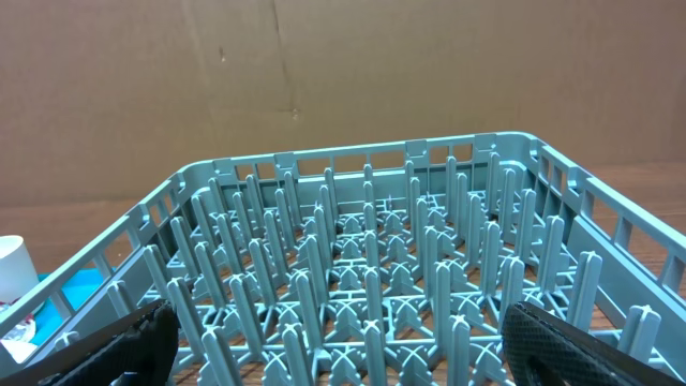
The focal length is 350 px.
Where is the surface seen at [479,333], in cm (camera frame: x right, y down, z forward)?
(12.4, 12.7, 30.8)

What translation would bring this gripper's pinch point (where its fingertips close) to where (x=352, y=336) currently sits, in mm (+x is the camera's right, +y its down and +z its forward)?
(11, 98, 223)

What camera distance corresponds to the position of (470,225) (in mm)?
398

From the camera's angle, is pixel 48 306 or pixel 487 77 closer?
pixel 48 306

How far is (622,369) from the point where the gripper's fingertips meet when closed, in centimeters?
6.0

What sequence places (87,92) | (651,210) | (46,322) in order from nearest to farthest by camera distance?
1. (46,322)
2. (651,210)
3. (87,92)

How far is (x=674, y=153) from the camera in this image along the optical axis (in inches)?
21.72

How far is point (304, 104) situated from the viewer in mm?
578

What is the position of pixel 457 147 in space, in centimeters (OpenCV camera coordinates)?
(18.3, -6.9, 54.4)

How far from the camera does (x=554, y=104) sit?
1.765 feet

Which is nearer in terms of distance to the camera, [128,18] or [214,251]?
[214,251]

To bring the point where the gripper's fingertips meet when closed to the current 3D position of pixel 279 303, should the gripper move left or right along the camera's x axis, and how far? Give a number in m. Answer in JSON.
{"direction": "left", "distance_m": 0.061}

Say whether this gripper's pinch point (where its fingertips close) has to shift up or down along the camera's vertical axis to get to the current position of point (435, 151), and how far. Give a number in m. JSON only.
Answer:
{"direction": "up", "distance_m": 0.092}

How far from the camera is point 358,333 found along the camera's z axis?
31.3 centimetres

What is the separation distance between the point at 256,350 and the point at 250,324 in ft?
0.09

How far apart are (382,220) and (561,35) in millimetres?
370

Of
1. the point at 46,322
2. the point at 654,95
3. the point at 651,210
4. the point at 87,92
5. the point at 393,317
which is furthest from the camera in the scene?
the point at 87,92

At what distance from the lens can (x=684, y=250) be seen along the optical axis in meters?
0.21

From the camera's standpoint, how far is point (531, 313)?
0.08 m

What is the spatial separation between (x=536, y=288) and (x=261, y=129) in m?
0.47

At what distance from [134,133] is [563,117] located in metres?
0.74

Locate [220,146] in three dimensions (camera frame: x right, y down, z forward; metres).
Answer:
(-0.216, -0.081, 0.627)

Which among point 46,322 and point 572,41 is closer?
point 46,322

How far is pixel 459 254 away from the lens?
0.41m

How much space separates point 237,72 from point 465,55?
35.9 cm

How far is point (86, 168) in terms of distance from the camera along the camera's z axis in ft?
2.24

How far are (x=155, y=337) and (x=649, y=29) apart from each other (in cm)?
67.2
